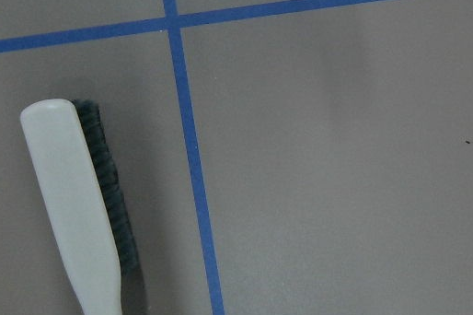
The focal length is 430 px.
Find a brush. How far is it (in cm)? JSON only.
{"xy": [64, 134], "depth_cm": 29.4}
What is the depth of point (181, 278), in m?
0.36
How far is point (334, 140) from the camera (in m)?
0.36
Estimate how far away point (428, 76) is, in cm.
36.1
